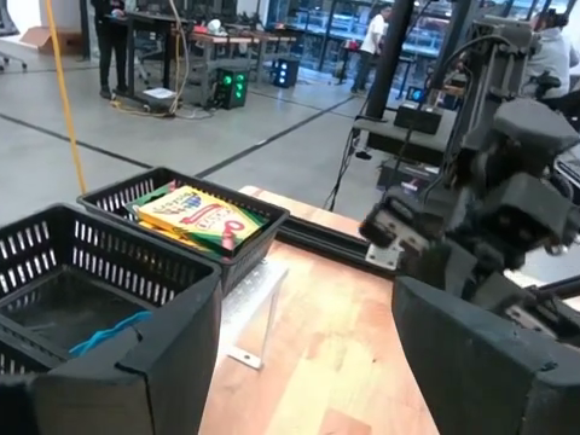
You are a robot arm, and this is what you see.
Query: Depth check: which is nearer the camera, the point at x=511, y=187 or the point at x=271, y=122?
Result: The point at x=511, y=187.
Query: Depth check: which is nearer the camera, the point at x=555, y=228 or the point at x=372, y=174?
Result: The point at x=555, y=228.
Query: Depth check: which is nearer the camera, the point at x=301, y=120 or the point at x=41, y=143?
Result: The point at x=41, y=143.
